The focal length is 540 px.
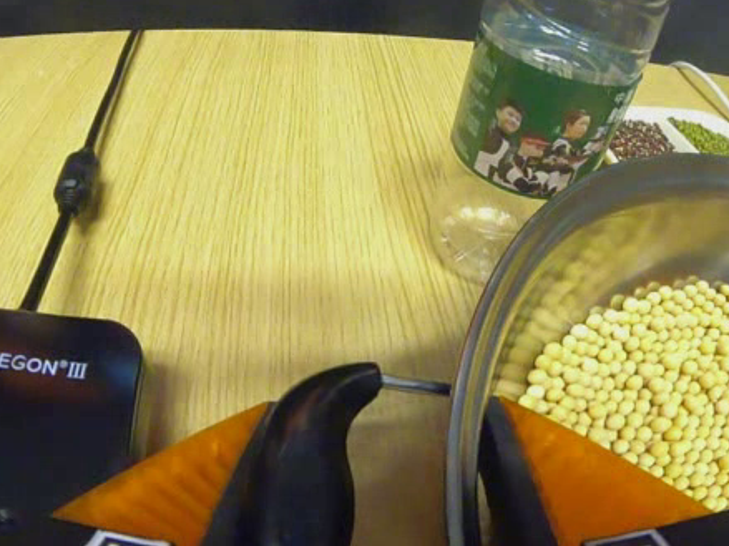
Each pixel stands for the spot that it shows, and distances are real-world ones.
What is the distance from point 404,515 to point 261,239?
0.152m

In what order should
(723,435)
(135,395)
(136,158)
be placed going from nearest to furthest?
(135,395)
(723,435)
(136,158)

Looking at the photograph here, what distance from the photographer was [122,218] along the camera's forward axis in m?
0.242

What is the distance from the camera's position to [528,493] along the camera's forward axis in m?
0.101

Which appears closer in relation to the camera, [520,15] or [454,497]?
[454,497]

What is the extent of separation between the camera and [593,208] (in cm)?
17.1

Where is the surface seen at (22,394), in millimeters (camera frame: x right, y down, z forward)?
(-98, 45, 127)

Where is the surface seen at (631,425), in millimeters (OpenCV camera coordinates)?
(99, 70, 174)

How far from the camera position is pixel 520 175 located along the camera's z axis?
177 mm

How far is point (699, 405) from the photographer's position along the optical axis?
0.177 meters

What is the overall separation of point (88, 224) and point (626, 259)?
248mm

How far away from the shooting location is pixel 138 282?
0.219 meters

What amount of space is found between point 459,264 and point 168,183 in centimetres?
15.7

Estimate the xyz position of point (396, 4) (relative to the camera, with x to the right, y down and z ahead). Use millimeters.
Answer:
(29, -275, 418)

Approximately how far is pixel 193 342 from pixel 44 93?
258mm

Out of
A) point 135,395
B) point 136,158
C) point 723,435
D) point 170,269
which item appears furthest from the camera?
point 136,158

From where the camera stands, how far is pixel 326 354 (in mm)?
208

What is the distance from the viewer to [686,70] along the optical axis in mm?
437

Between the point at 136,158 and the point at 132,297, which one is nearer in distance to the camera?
the point at 132,297

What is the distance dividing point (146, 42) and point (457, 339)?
0.361 m

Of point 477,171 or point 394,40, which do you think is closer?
point 477,171

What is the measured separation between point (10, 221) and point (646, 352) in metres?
0.308

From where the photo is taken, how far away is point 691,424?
173 millimetres
